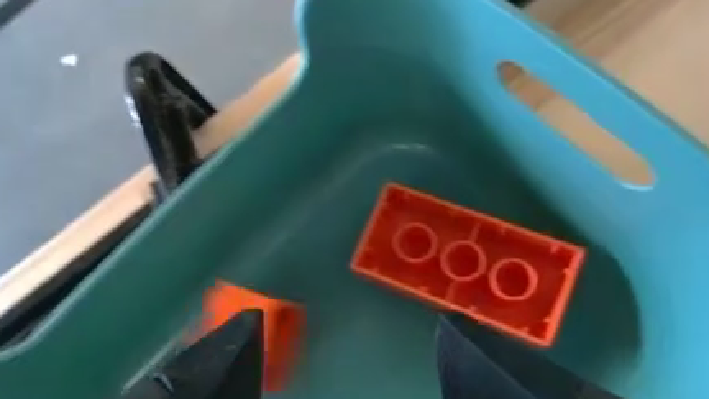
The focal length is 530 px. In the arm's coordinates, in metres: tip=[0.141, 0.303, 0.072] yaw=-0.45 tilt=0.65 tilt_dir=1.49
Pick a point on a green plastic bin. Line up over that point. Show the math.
Green plastic bin: at (635, 209)
Where the gripper would land: (404, 356)
Offset right in the picture ≈ 0.068 m
Offset up in the picture ≈ 0.035 m
Picture right, in the arm's axes = (cos(yaw), sin(yaw)) = (cos(-0.45), sin(-0.45)) = (0.900, -0.435)
Picture up, in the arm's axes = (-sin(yaw), cos(yaw)) = (0.435, 0.900)
Move = offset right × picture right + offset up × picture up = 0.068 × (0.900, -0.435) + 0.035 × (0.435, 0.900) = (0.076, 0.002) m
Target = tip + move = (0.141, 0.303) + (0.076, 0.002) = (0.217, 0.305) m
Length of the move = √(0.076² + 0.002²) = 0.076 m
Lined up already (within 0.02 m)? 0.076 ≥ 0.02, so no
